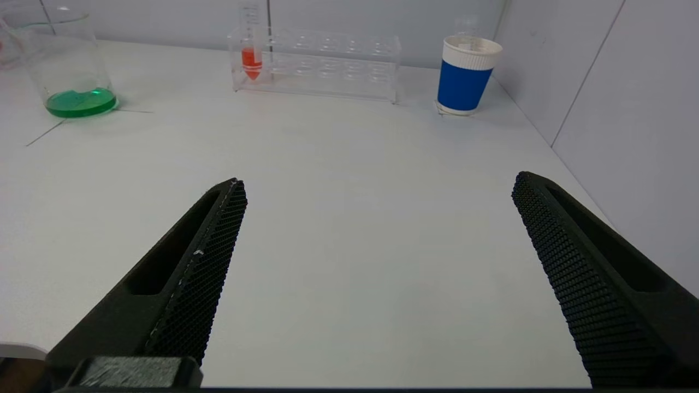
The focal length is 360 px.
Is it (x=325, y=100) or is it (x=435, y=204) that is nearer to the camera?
(x=435, y=204)

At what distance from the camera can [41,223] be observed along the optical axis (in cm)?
28.6

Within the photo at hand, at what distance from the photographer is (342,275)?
10.54 inches

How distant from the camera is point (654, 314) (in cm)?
6.7

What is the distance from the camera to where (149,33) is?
2.115 feet

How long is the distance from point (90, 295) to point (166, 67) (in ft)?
1.46

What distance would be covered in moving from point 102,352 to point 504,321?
244mm

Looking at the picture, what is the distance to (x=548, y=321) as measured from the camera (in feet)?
0.82

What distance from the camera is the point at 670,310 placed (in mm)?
68

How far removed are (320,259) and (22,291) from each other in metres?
0.20

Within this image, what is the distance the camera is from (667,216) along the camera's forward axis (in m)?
0.29

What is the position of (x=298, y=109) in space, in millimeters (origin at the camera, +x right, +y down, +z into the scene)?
(-72, -123, 481)

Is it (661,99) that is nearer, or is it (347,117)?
(661,99)

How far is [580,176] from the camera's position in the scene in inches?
15.63

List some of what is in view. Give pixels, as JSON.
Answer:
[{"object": "beaker", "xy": [71, 71]}]

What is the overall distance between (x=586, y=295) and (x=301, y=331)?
18.2 cm

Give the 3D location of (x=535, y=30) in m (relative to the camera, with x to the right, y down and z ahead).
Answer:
(0.266, -0.247, 0.511)

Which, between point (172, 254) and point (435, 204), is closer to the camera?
point (172, 254)
